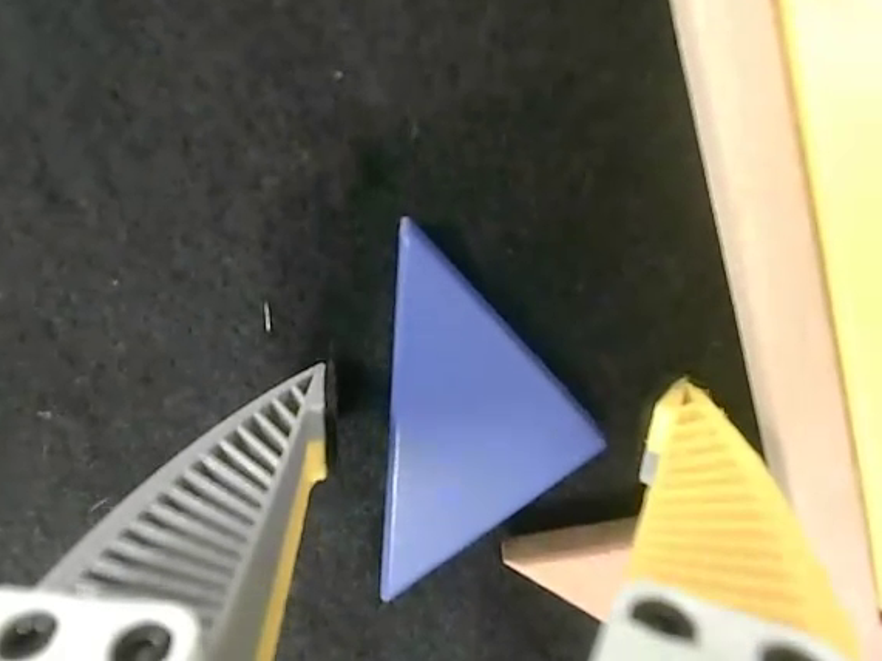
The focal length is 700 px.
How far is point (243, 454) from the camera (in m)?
0.102
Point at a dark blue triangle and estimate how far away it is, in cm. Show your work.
Pixel: (465, 414)
Edge pixels: (390, 409), (592, 420)
Apparent size = sqrt((592 - 390)^2 + (420 - 409)^2) = 202 px
True size ≈ 3.5 cm
Depth = focal length * true size / apparent size = 700 * 3.5 / 202 = 12.1 cm
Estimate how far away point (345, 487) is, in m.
0.132
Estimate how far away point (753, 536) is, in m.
0.088
